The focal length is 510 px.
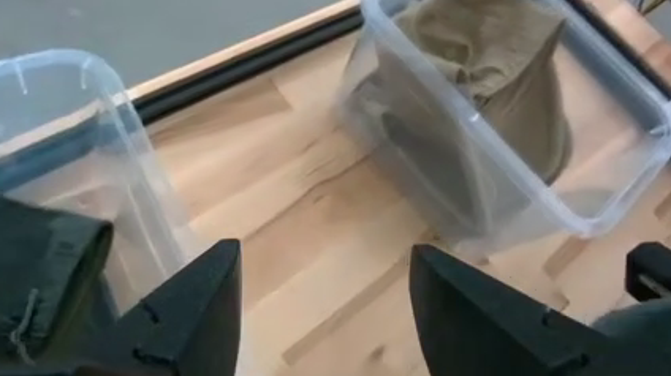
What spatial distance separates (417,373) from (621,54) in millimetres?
589

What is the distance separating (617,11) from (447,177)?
556 millimetres

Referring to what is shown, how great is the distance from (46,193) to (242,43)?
25.6 cm

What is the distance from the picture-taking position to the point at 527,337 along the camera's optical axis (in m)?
0.070

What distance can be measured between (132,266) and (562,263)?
1.432 feet

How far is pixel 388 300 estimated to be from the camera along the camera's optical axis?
0.475m

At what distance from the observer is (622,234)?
61.6 cm

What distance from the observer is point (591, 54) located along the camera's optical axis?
22.88 inches

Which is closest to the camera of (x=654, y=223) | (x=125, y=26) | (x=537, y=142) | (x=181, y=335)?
(x=181, y=335)

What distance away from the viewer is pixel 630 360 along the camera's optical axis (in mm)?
65

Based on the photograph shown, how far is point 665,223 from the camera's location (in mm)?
640

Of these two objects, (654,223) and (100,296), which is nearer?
(100,296)

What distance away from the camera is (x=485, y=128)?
0.409 meters

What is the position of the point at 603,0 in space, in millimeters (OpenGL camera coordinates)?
(415, 293, -830)

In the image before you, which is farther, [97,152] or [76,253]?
[97,152]

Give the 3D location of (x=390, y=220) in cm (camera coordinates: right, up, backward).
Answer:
(5.2, -3.2, -51.5)

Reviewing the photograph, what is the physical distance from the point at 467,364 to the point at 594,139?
67.1 centimetres

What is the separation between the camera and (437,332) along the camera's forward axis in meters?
0.094

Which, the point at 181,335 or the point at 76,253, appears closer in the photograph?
the point at 181,335

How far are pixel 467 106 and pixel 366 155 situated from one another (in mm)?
154

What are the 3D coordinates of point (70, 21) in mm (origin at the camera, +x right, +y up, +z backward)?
(-827, 521, -1506)

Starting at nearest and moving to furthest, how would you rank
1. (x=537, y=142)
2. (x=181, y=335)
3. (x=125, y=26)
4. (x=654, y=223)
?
(x=181, y=335)
(x=537, y=142)
(x=654, y=223)
(x=125, y=26)

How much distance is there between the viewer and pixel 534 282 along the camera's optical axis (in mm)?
543
